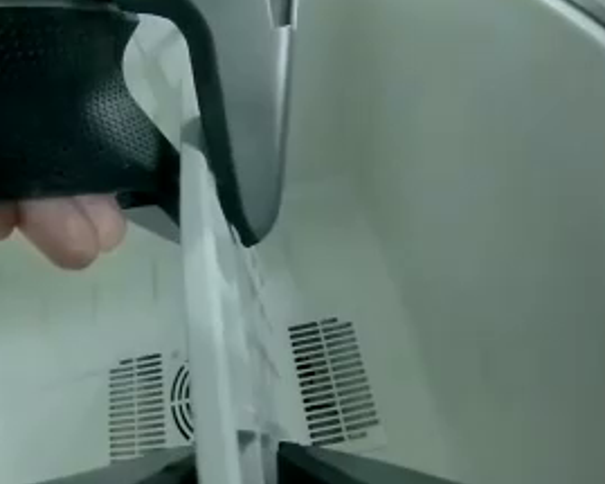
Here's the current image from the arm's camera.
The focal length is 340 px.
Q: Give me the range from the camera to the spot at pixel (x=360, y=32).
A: About 190 mm.
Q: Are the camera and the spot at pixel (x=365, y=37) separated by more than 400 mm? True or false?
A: False.
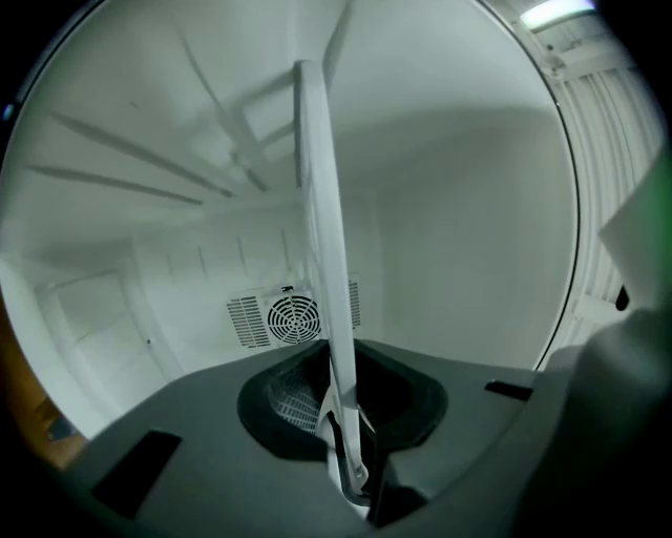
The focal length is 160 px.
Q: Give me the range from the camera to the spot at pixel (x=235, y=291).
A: About 187 mm.
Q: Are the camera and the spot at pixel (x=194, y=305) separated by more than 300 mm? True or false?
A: False.
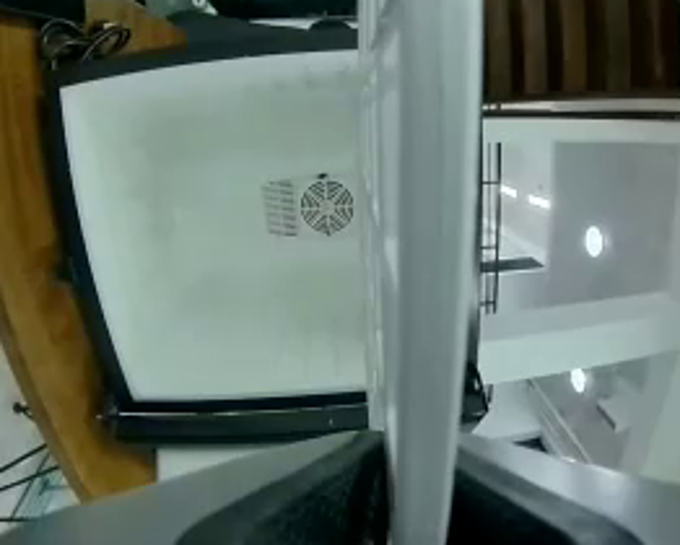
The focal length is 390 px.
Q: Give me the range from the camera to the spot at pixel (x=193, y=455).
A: About 440 mm.
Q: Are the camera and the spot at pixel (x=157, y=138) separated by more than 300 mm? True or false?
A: True.
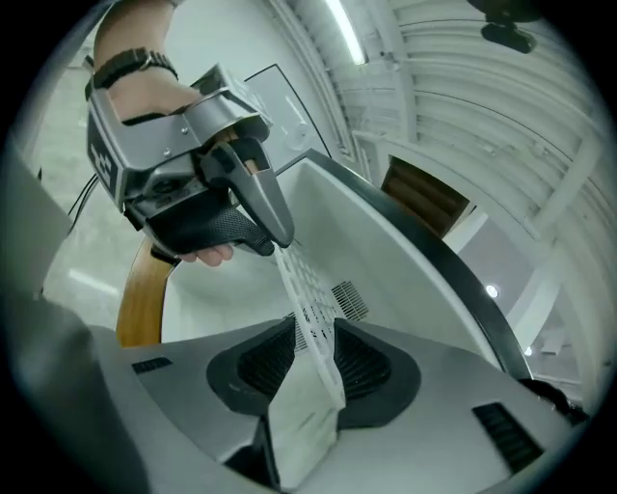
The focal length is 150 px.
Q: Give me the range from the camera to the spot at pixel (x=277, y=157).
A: About 1346 mm.
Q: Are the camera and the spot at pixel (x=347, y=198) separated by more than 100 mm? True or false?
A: True.
